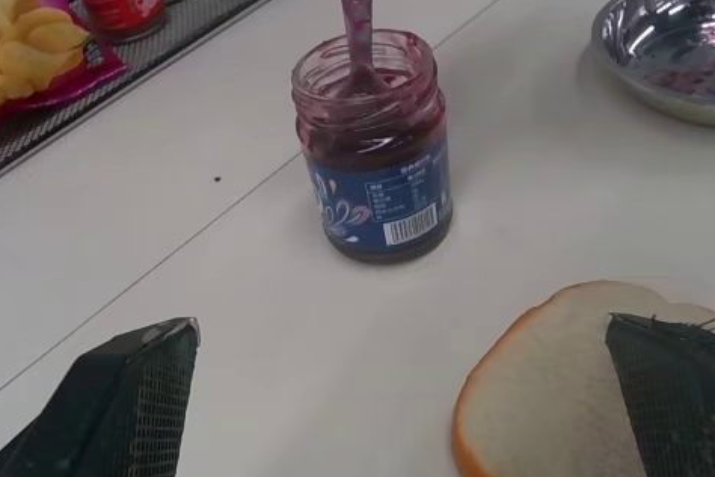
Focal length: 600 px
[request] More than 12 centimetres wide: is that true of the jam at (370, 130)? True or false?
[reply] false
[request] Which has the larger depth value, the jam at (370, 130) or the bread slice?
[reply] Probably the jam.
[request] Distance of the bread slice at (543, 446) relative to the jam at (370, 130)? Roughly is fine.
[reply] Roughly 12 centimetres.
